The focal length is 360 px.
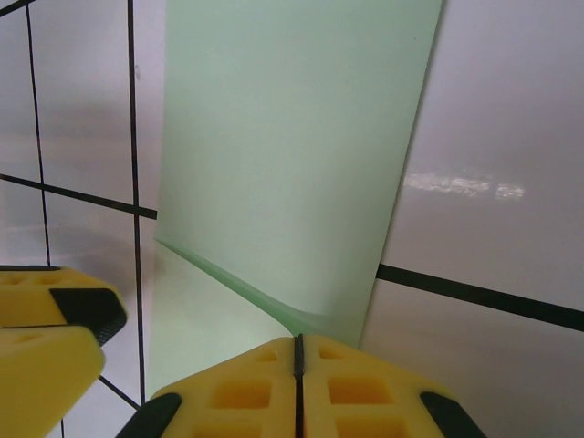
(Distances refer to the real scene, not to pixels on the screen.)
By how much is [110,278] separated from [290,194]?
120 millimetres

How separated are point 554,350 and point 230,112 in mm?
104

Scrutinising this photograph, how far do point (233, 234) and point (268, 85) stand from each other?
0.160ft

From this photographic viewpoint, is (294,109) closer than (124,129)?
Yes

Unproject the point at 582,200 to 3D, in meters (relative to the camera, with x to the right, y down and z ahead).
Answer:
(0.054, -0.004, 0.066)

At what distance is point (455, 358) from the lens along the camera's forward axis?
84mm

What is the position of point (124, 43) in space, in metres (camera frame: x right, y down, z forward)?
(-0.068, -0.073, 0.145)

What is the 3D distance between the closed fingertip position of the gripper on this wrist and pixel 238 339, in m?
0.04

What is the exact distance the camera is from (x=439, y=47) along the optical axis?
0.08 m

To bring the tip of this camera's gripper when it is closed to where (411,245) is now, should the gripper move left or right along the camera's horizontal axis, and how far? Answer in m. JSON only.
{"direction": "right", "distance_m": 0.027}

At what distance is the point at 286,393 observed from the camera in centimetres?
6.4

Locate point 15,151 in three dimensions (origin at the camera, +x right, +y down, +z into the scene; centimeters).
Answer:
(-17.8, -4.6, 23.0)

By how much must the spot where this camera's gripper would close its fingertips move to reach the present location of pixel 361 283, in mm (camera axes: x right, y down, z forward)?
(17, -18, 3)

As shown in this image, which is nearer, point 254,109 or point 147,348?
point 254,109

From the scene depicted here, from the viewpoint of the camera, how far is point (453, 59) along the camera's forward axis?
0.08 metres

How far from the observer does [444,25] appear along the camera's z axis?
0.249 feet

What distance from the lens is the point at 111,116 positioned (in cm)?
15.7

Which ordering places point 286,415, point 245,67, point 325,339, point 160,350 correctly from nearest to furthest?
point 286,415 → point 325,339 → point 245,67 → point 160,350

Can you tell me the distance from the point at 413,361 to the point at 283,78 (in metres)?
0.08

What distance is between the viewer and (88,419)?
0.715 feet

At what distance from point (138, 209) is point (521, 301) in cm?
14.1

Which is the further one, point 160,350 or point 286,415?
point 160,350

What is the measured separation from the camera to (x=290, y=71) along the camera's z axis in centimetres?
10.0

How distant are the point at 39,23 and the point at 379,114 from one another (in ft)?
0.65

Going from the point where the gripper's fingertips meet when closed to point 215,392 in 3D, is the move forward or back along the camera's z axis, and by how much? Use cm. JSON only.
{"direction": "back", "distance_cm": 2.6}

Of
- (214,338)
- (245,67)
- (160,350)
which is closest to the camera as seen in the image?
(245,67)

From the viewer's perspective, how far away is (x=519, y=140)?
7.1cm
